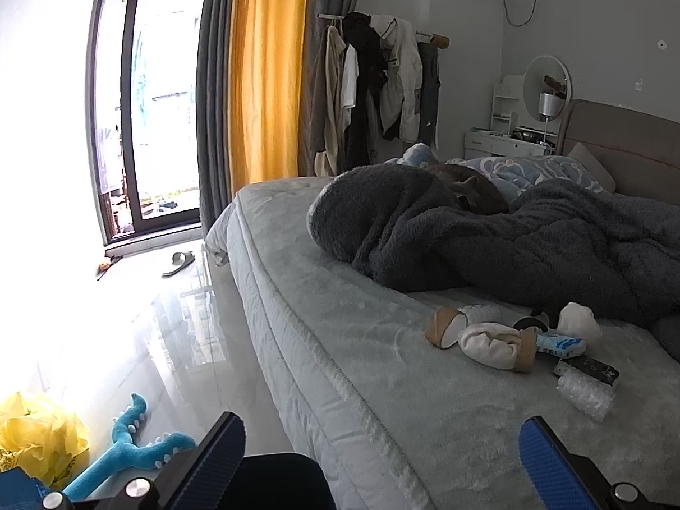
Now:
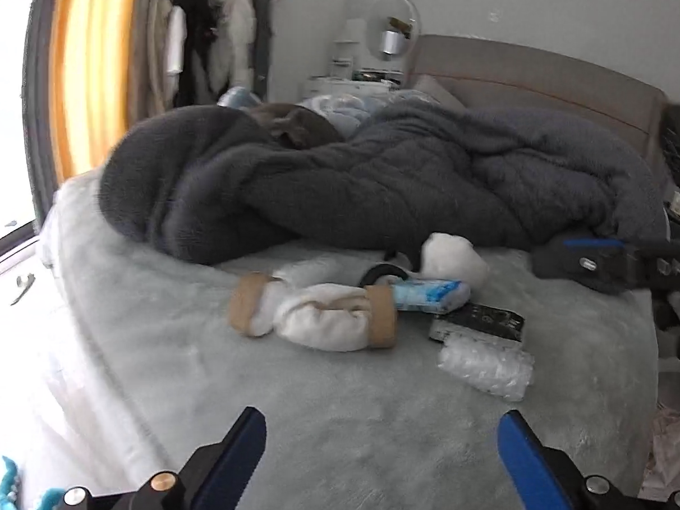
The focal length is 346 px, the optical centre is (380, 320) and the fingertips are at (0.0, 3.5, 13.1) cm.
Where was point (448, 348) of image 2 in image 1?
[563, 377]
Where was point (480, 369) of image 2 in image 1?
[580, 393]
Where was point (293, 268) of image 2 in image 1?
[471, 308]
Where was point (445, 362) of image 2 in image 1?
[560, 386]
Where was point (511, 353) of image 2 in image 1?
[601, 388]
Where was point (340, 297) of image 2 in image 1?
[503, 332]
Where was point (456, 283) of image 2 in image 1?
[578, 339]
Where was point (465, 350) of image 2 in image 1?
[573, 380]
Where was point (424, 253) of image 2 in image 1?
[561, 315]
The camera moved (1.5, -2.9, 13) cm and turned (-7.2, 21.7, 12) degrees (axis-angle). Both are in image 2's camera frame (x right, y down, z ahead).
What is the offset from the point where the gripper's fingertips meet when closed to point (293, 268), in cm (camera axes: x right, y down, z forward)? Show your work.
Same point in image 1: (471, 308)
Lens distortion: too large to triangulate
Depth ~ 28.3 cm
Right of the camera ~ -7.3 cm
Down from the camera ~ -4.4 cm
Offset = (right, down, depth) - fingertips = (-7.3, -4.4, 28.3) - (0.0, 3.5, 13.1) = (-7.3, -7.9, 15.2) cm
Between the fingers? no
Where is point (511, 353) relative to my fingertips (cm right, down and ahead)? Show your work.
Same point in image 1: (601, 388)
Lens distortion: too large to triangulate
Depth ~ 20.8 cm
Right of the camera ~ 8.3 cm
Down from the camera ~ 2.1 cm
Offset = (right, down, depth) - fingertips = (8.3, 2.1, 20.8) - (0.0, 3.5, 13.1) = (8.3, -1.4, 7.7) cm
Between the fingers? no
